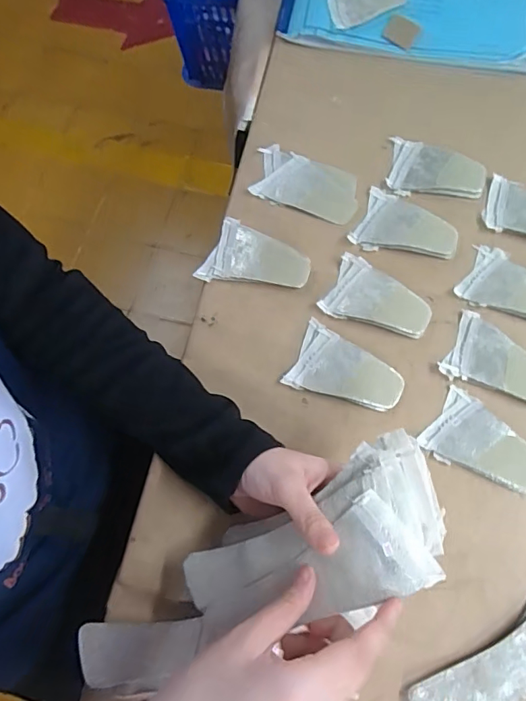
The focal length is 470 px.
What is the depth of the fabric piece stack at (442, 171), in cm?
48.4
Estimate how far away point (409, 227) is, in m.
0.462
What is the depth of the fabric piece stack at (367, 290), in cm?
43.9
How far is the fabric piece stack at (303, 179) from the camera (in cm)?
48.3
